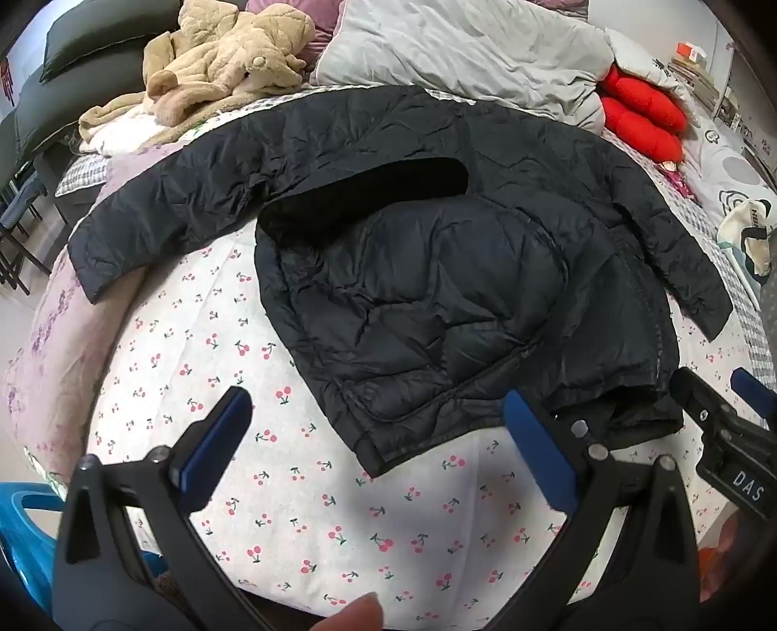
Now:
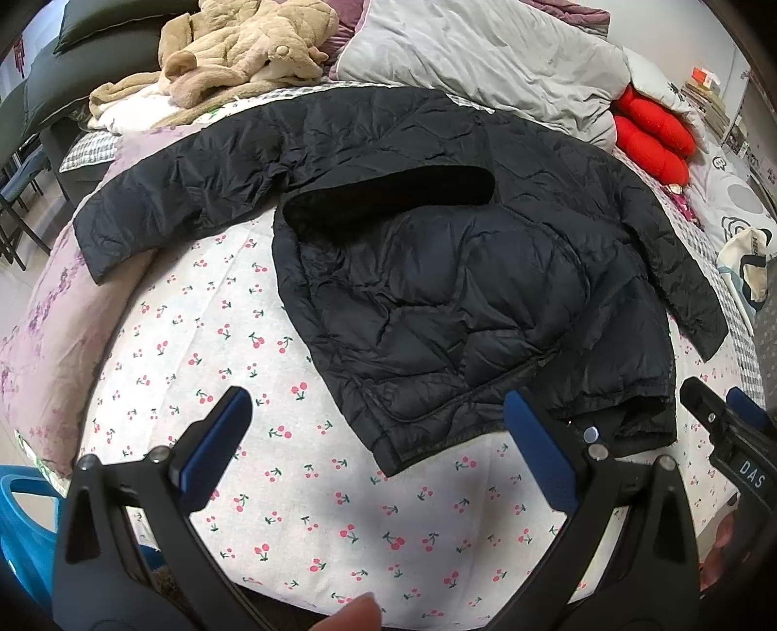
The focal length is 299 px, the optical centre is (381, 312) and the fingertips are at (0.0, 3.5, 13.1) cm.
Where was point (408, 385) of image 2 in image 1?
[389, 385]
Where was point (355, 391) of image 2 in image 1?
[336, 393]
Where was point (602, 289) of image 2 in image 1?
[580, 271]
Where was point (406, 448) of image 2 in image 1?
[389, 448]
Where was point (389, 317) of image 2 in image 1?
[368, 317]
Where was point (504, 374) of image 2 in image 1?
[487, 369]
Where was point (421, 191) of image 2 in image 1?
[391, 189]
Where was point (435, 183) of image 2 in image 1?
[408, 179]
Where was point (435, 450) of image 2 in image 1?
[420, 449]
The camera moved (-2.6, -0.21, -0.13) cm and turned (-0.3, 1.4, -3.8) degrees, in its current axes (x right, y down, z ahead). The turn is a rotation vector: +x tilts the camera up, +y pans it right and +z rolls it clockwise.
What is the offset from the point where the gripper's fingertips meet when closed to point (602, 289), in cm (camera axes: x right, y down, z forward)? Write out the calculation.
In image 1: (580, 271)
Lens distortion: too large to triangulate
Depth ≈ 15.4 cm
Right of the camera ≈ 14.4 cm
Down from the camera ≈ -1.5 cm
From the fingertips = (right, down, depth) − fingertips = (14.4, -1.5, 15.4) − (0.0, 3.5, 13.1) = (14.4, -5.0, 2.3) cm
If I closed now, would that point be between the fingertips? no
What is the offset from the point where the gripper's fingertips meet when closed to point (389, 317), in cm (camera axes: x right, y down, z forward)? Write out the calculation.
In image 1: (368, 317)
Lens distortion: small
Without the rotation = (368, 317) rotated by (0.3, -1.4, 3.8) degrees = (360, 314)
Parallax in x = 360 − 389 = -29 px
Pixels from centre = 360 − 381 = -21 px
Depth = (focal length × move right − pixels from centre × move ahead) ÷ parallax = (299 × (-2.6) − (-21) × (-0.13)) ÷ (-29) = (-777.4 − 2.73) ÷ (-29) = -780.13 ÷ (-29) = 26.9 cm
Right of the camera = (x − centre x) × depth ÷ focal length = (389 − 381) × 26.9 ÷ 299 = 0.7 cm
Down from the camera = (y − centre y) × depth ÷ focal length = (317 − 312) × 26.9 ÷ 299 = 0.4 cm
From the fingertips = (right, down, depth) − fingertips = (0.7, 0.4, 26.9) − (0.0, 3.5, 13.1) = (0.7, -3.1, 13.8) cm
If I closed now, would that point be between the fingertips? no
